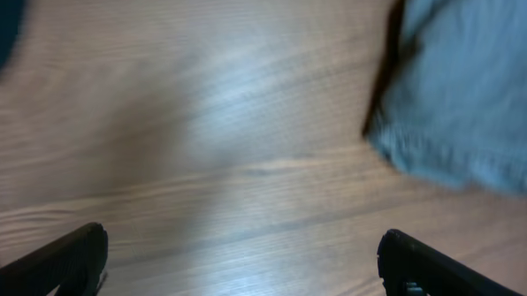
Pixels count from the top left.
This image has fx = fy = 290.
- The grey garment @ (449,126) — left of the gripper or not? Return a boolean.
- False
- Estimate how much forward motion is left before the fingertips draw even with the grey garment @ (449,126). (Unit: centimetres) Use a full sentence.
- The forward offset of the grey garment @ (449,126) from the gripper's fingertips along the gripper's axis is 20.6 centimeters.
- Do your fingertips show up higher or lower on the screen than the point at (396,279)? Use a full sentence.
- The fingertips are higher in the 2D image.
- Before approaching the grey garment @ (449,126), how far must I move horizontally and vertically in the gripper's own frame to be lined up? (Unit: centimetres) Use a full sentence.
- The alignment correction needed for the grey garment @ (449,126) in the gripper's own frame is 21.7 centimeters right and 5.0 centimeters down.
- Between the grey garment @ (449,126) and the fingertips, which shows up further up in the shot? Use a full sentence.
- In the shot, the grey garment @ (449,126) appears further up.
